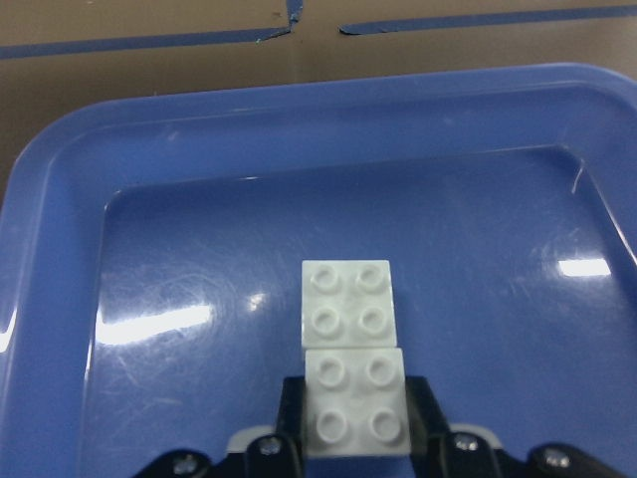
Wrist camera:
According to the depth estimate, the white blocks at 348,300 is 6.3 inches from the camera.
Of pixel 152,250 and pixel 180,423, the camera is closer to pixel 180,423.
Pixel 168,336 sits 6.8 inches from the camera.
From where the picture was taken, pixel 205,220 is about 7.8 inches away.
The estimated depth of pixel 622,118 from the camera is 7.7 inches.
